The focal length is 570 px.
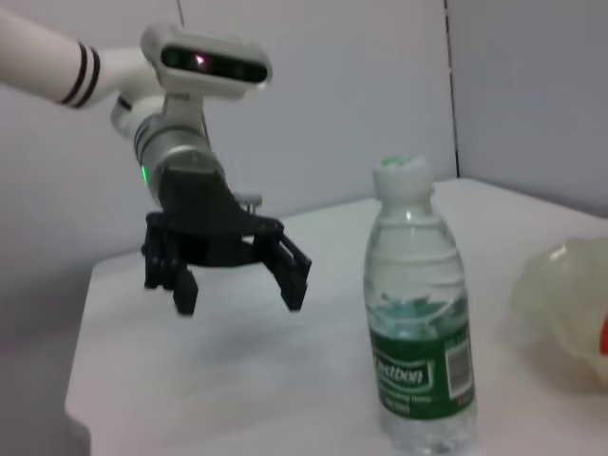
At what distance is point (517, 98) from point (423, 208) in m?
0.556

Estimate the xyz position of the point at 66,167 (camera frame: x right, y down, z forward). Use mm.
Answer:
(-330, -83, 784)

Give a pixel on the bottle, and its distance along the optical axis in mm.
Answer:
[417, 313], 312 mm

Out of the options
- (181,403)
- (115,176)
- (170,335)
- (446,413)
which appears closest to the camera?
(446,413)

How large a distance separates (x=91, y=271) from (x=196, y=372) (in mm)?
419

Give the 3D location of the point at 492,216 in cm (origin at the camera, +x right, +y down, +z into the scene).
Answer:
(23.6, -1.7, 75.0)

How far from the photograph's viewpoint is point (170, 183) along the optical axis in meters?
0.399

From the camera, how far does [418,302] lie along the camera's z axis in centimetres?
31.1

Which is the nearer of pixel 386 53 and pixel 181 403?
pixel 181 403

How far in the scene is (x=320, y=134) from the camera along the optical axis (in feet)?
2.894

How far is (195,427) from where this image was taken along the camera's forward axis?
0.410 m

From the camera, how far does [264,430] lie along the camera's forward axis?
0.392 metres

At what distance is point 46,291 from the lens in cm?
82.5

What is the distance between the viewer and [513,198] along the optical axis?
81.2cm

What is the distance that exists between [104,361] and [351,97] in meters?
0.538

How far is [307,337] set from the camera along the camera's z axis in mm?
511

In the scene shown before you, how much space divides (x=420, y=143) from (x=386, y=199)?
65.2 cm

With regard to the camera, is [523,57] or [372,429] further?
[523,57]
